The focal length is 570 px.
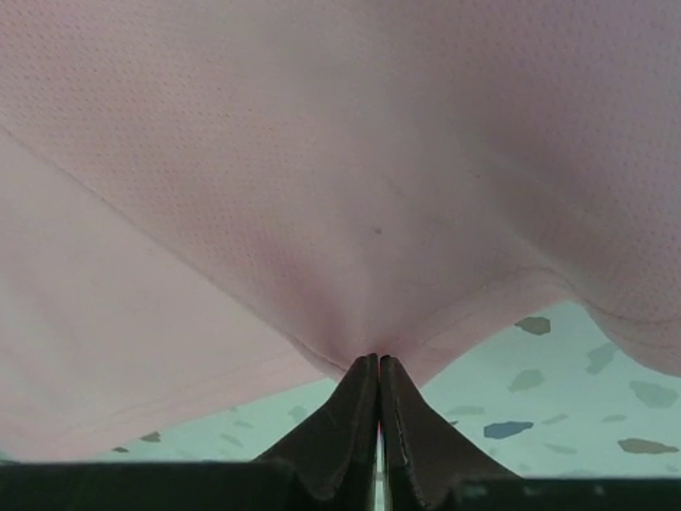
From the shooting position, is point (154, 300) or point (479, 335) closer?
point (479, 335)

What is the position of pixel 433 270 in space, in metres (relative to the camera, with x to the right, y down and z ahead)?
(0.023, 0.004, 0.136)

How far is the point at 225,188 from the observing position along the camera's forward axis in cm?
12.8

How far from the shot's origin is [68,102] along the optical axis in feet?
0.375

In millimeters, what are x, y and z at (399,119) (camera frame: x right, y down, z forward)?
(11, -25, 106)

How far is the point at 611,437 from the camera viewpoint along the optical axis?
198mm

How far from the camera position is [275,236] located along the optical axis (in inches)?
5.40

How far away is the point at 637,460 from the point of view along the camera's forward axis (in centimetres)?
20.9

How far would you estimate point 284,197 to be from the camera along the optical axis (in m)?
0.128

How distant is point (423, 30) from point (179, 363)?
153 mm

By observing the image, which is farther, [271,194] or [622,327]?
[271,194]

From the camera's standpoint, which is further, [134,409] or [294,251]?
[134,409]

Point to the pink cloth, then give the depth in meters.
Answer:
(343, 158), 0.118 meters

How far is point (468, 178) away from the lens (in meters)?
0.111

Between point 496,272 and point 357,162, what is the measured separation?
1.67 inches

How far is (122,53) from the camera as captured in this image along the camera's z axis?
107 millimetres

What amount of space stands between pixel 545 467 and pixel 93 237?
19.3cm

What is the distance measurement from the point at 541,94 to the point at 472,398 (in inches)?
5.15
